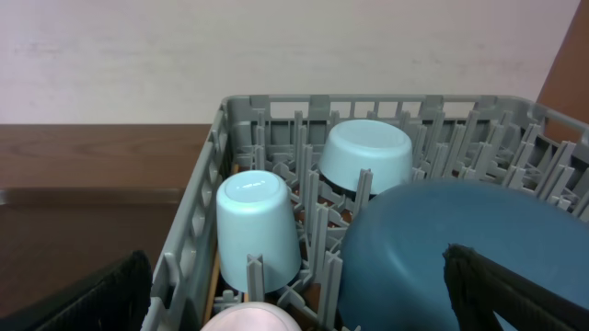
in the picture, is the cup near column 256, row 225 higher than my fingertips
Yes.
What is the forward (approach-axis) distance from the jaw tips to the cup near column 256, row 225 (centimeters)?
11.1 cm ahead.
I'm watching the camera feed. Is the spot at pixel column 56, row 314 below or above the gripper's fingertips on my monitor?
The spot at pixel column 56, row 314 appears below the gripper's fingertips in the photo.
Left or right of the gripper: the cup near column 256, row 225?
Left, as far as I can tell.
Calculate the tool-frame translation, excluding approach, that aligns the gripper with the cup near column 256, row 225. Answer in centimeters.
Move the gripper 2.7 cm to the left and 6.2 cm down.
